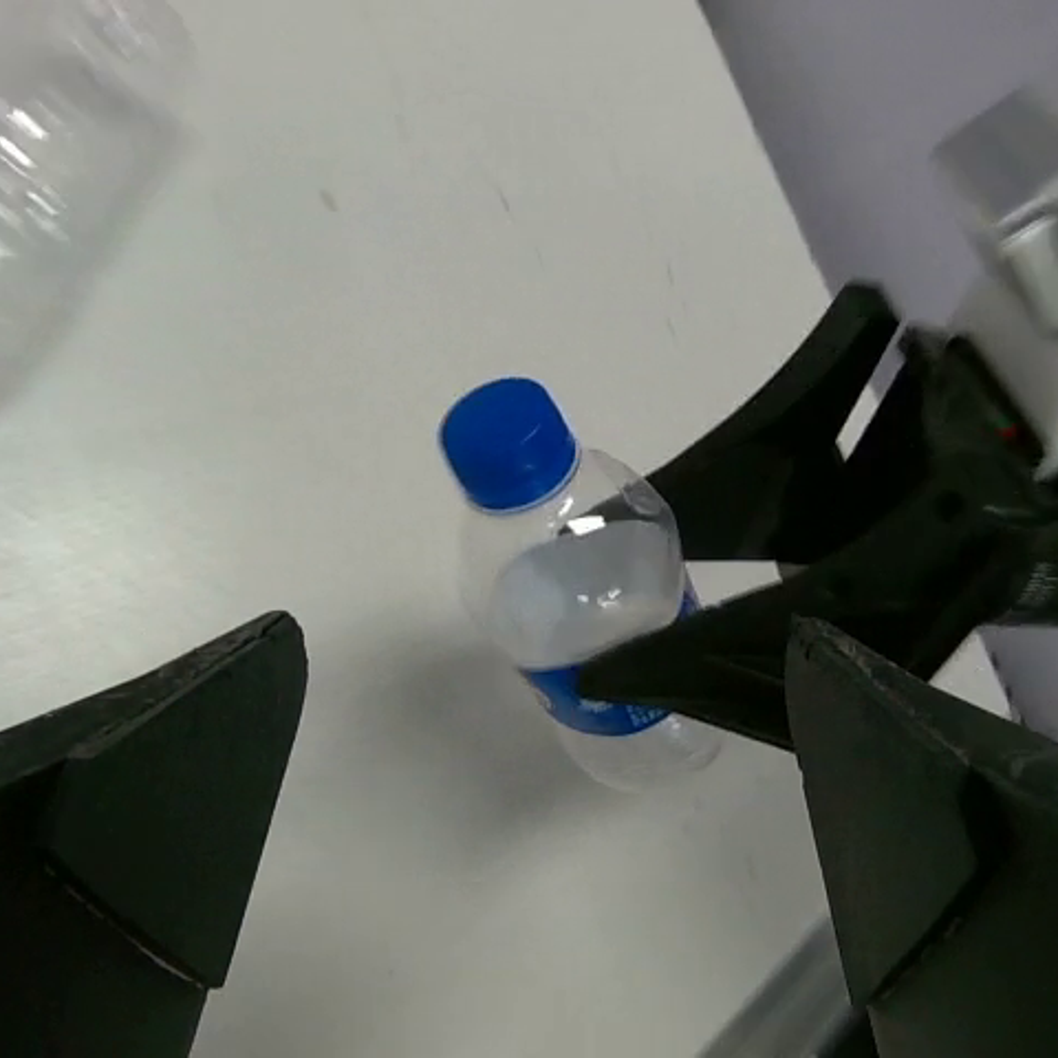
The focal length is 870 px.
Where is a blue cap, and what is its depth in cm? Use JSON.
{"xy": [508, 441], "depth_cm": 20.0}
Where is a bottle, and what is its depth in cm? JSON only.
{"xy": [571, 574], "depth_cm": 21.4}
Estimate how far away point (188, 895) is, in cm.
10.6
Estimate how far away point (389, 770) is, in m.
0.385
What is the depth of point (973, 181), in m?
0.181
